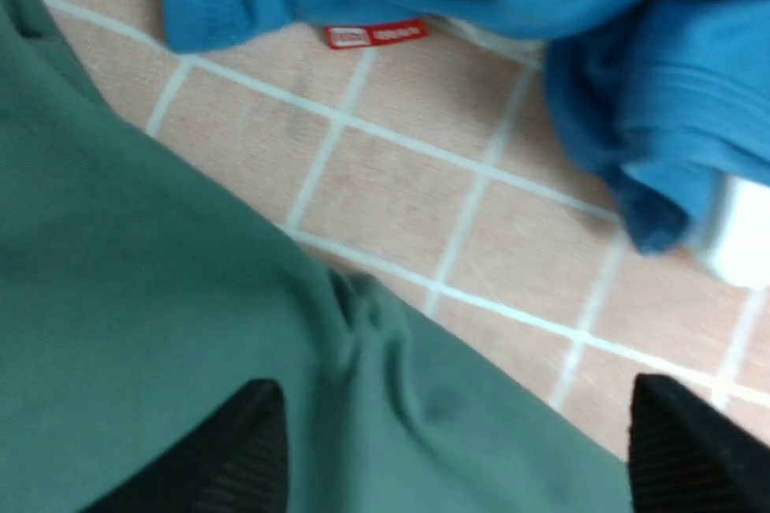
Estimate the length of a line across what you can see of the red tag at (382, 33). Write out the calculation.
Real size ≈ 2.9 cm
Opposite edges: (324, 38), (427, 30)
Size in the image = √((427 − 324)² + (38 − 30)²) = 103 px
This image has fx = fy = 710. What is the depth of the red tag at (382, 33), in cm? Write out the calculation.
Distance from the camera = focal length × real size / size in the image = 710 × 2.9 / 103 = 20.0 cm
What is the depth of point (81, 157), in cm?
19.4
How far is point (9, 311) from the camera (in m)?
0.19
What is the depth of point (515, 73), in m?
0.21
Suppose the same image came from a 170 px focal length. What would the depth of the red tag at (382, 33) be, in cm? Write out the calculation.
Distance from the camera = focal length × real size / size in the image = 170 × 2.9 / 103 = 4.8 cm
